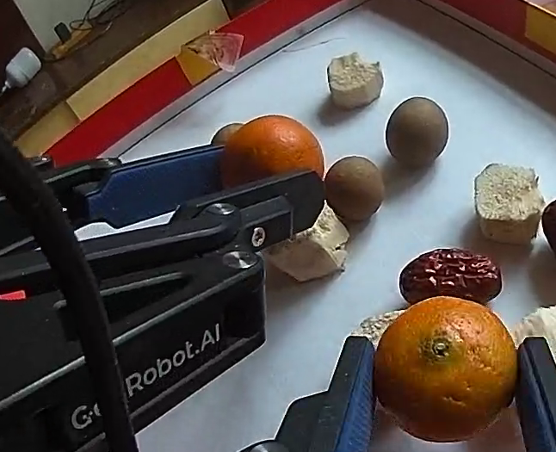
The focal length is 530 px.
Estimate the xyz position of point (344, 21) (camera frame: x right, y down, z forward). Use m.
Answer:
(0.033, -0.115, 0.284)

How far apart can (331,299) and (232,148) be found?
0.060 m

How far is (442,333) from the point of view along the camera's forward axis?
10.8cm

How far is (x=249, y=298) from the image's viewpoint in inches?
3.68

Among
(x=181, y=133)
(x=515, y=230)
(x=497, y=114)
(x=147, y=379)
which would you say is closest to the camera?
(x=147, y=379)

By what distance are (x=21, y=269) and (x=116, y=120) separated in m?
0.197

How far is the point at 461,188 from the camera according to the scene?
0.186 m

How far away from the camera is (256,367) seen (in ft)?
0.579

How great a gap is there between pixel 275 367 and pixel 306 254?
1.53 inches

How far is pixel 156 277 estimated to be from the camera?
9.3 centimetres

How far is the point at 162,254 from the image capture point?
0.346 ft

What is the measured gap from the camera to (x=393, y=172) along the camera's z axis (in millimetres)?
201

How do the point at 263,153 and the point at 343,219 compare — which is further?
the point at 343,219

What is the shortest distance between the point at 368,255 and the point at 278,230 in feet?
0.173

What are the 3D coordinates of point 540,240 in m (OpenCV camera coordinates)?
(0.086, 0.005, 0.161)

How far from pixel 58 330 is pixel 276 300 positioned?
11.8 cm

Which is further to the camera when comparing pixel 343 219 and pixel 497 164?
pixel 343 219

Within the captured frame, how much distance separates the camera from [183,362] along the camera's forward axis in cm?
8.4

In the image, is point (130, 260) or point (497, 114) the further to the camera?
point (497, 114)

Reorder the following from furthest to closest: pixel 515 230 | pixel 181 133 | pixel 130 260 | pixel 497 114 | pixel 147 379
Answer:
pixel 181 133, pixel 497 114, pixel 515 230, pixel 130 260, pixel 147 379

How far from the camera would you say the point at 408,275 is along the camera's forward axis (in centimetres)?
15.8

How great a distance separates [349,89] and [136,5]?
179.0 cm

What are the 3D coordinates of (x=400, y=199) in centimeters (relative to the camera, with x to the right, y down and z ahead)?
(4.5, -1.0, 19.3)
